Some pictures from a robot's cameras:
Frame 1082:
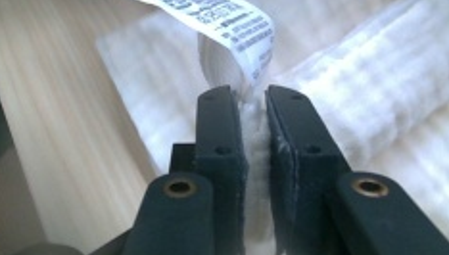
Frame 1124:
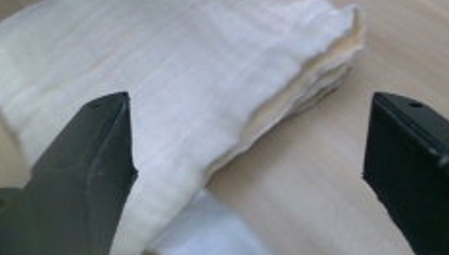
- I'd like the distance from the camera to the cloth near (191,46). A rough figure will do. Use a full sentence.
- The cloth near (191,46) sits 0.19 metres from the camera.
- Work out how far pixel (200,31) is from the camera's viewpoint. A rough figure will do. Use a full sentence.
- From the lens, pixel (200,31) is about 0.19 metres away.
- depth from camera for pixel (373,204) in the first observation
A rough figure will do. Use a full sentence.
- Pixel (373,204) in the first observation has a depth from the camera of 0.07 metres.
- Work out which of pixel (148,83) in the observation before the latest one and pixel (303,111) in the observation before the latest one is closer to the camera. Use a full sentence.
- Of pixel (303,111) in the observation before the latest one and pixel (148,83) in the observation before the latest one, the one nearer the lens is pixel (303,111) in the observation before the latest one.
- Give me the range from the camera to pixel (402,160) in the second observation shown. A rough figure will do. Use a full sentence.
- The camera sees pixel (402,160) in the second observation shown at a depth of 0.08 metres.
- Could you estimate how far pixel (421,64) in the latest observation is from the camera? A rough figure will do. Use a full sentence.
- Seen from the camera, pixel (421,64) in the latest observation lies at a depth of 0.18 metres.
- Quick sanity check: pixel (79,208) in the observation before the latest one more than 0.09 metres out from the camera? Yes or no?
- yes
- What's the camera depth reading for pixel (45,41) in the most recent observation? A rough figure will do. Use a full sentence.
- Pixel (45,41) in the most recent observation has a depth from the camera of 0.21 metres.
